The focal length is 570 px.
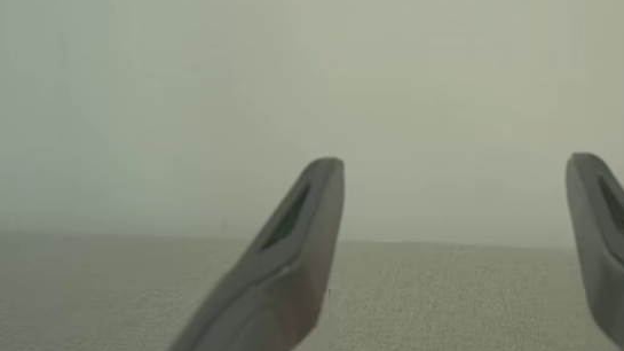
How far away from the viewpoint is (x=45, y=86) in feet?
2.366

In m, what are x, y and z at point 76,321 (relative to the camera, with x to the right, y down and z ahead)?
(-0.140, 0.090, 0.400)

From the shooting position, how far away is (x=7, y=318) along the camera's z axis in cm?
41.0

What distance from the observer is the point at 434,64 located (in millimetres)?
584

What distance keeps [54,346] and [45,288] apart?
0.074 meters

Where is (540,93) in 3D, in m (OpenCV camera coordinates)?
(0.239, -0.088, 0.559)

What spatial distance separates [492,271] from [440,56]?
25.8 centimetres

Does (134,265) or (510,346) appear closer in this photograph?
(510,346)

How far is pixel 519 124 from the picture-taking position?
57.7 cm

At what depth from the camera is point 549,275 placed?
1.320 feet

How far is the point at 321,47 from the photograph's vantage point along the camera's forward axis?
0.615 m

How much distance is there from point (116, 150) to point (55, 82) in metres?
0.097

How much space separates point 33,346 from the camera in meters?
0.380

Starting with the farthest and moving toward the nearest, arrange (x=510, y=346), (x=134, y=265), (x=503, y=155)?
(x=503, y=155)
(x=134, y=265)
(x=510, y=346)

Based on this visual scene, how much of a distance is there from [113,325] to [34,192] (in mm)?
433

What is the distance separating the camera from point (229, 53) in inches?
25.42

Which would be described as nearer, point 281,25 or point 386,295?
point 386,295

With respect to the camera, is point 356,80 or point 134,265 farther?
point 356,80

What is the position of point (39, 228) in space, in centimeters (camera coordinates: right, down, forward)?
(-31.6, 6.3, 78.8)

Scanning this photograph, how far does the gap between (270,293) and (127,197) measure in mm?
686

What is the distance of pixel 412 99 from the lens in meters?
0.604

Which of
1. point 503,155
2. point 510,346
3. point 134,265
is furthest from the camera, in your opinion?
point 503,155

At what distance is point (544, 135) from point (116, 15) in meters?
0.477
